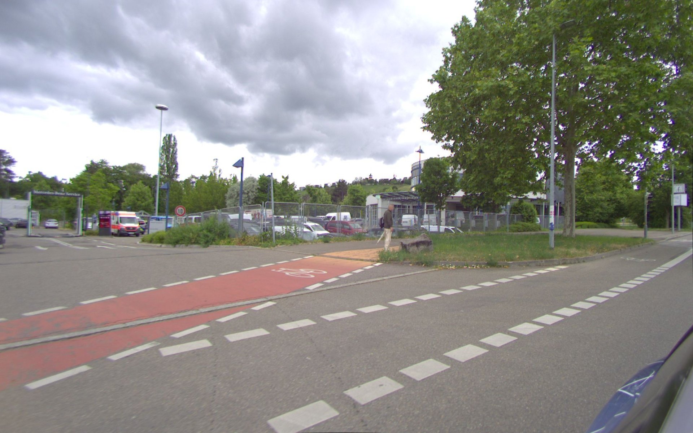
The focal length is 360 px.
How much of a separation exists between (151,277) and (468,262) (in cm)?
820

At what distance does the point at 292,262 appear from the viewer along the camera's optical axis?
10053 millimetres

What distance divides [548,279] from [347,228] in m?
11.2

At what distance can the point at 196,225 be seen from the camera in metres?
18.8

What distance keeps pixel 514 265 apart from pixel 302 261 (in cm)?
620

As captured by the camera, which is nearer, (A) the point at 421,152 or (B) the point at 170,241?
(B) the point at 170,241

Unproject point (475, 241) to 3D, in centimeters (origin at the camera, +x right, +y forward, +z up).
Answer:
(543, 1461, -116)

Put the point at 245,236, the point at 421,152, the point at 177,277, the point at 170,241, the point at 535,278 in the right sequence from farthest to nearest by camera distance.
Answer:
the point at 421,152 > the point at 170,241 > the point at 245,236 > the point at 535,278 > the point at 177,277

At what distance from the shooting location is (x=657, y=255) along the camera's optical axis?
1348 centimetres

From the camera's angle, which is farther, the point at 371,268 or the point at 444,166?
the point at 444,166

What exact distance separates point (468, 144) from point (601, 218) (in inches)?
2050

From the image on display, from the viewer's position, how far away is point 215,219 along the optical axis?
18277mm

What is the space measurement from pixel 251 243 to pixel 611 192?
58.5 m

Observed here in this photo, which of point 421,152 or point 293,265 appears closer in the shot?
point 293,265

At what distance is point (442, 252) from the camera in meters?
11.2

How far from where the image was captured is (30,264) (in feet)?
29.0

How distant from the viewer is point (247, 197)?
63.3 m

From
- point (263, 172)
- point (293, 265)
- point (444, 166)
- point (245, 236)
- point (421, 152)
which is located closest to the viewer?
point (293, 265)

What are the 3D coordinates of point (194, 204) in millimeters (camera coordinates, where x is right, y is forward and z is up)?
(-31942, 77844, 1752)

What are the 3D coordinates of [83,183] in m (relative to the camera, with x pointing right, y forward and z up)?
(-29.92, 41.46, 3.18)

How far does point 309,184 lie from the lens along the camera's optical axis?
184ft

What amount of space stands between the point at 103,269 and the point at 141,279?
5.90 ft

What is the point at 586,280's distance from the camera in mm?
8186
